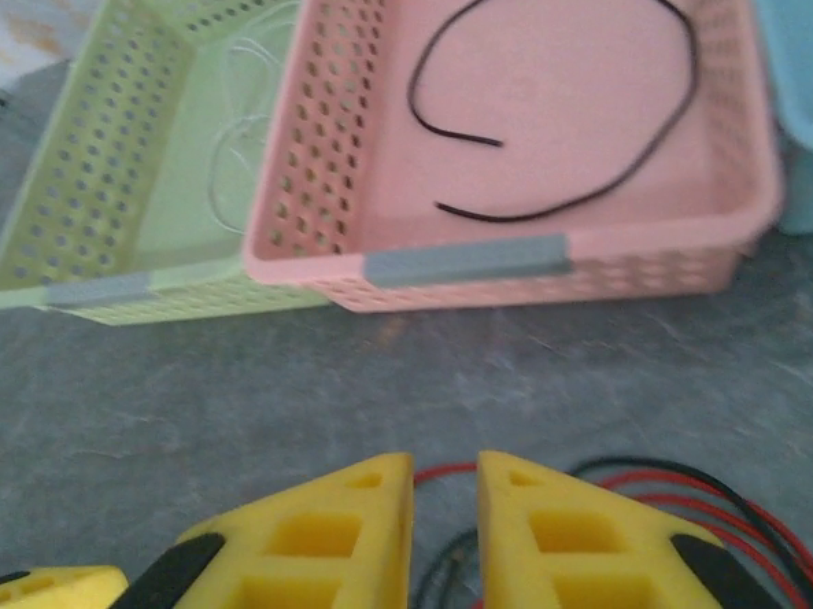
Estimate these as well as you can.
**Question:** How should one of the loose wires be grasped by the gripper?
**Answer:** Pinch it gently between both fingers.

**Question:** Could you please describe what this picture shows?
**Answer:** The picture shows yellow gripper fingers above a dark grey surface with red and black wires, facing a green basket and a pink basket that contain wires, with part of a blue object at the right edge.

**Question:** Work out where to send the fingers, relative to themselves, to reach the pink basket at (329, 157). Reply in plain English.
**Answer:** 2.6in to the left, 0.0in up and 9.1in forward in the hand's frame.

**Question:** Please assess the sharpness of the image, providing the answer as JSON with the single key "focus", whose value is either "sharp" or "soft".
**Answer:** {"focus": "soft"}

